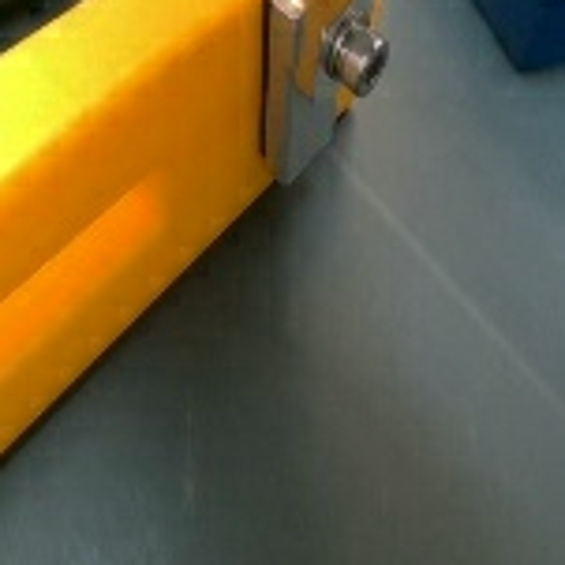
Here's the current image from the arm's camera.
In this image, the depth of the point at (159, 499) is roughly 12.2 cm.
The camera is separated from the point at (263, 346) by 13.9 cm.
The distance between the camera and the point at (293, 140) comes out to 14.0 cm.
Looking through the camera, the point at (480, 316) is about 15.3 cm away.
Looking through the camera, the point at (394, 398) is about 14.0 cm away.
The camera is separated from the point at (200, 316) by 14.0 cm.
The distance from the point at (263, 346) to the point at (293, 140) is 3.8 cm.
